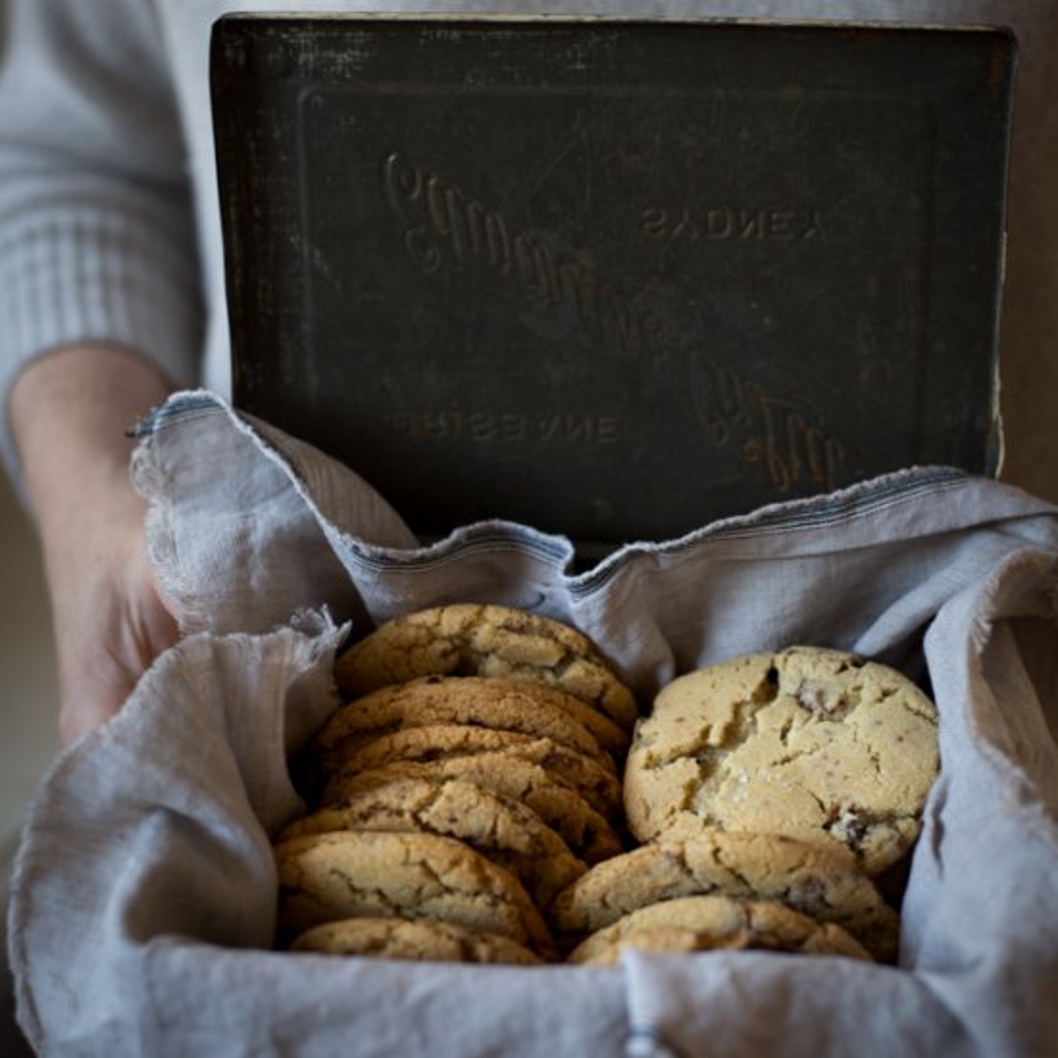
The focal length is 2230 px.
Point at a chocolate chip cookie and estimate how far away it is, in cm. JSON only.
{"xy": [789, 755], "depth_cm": 59.0}
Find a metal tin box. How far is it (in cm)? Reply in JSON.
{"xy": [616, 258], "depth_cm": 65.0}
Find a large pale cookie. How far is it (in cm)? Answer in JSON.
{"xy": [731, 878], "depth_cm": 53.5}
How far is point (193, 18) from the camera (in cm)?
72.8
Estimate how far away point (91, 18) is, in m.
0.812
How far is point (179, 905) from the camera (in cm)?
53.4
